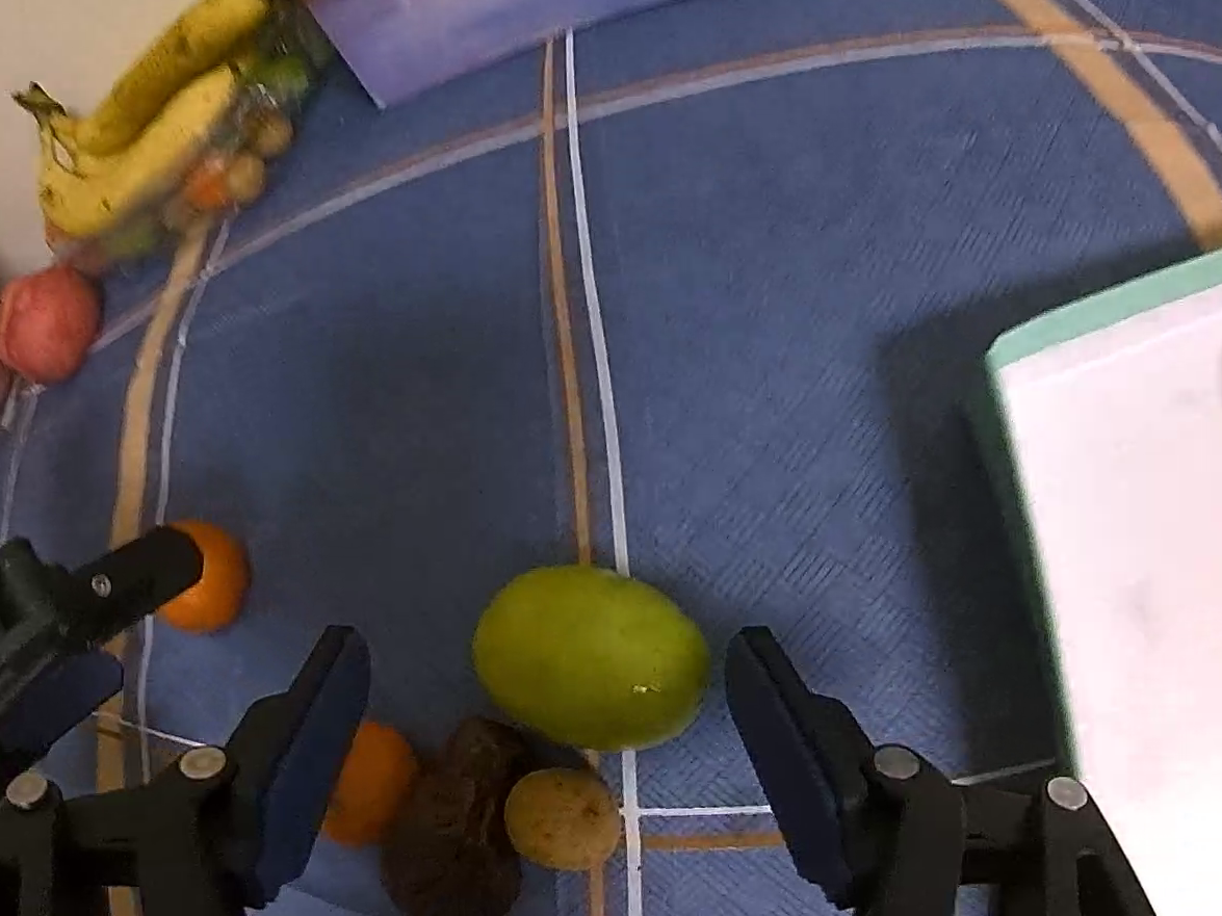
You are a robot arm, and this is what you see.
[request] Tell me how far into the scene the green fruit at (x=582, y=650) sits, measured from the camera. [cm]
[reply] 12 cm
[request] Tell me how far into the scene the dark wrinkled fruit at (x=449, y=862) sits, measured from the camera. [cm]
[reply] 13 cm
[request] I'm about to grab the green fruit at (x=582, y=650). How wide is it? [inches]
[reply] 2 in
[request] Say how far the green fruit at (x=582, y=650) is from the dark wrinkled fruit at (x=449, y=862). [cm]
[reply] 6 cm
